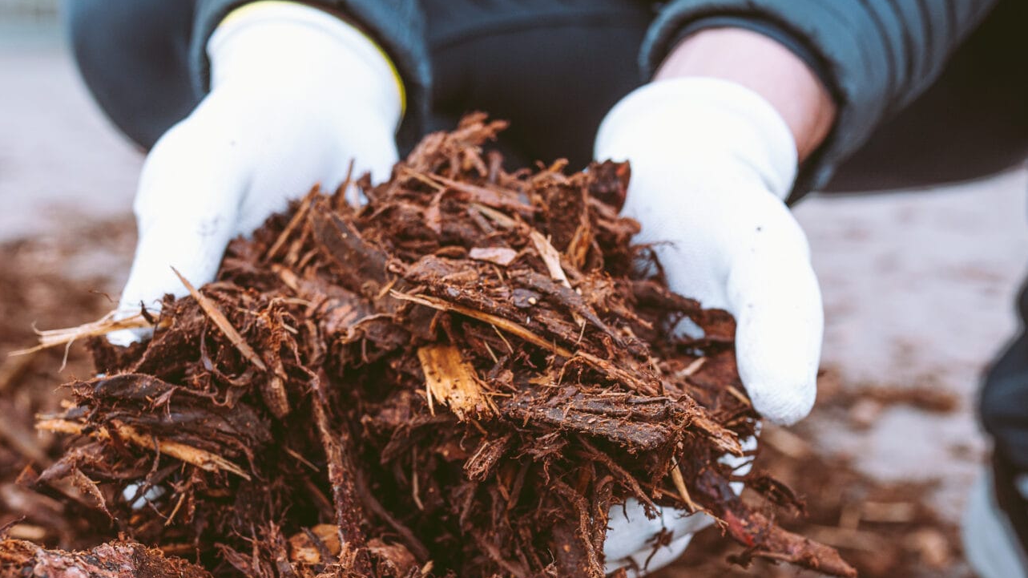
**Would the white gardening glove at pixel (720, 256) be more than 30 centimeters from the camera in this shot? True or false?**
true

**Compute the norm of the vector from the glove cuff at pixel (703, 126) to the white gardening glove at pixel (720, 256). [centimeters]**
about 7.1 centimeters

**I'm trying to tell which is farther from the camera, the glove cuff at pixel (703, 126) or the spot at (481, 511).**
the glove cuff at pixel (703, 126)

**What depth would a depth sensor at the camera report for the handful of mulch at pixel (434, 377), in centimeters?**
about 36.5 centimeters

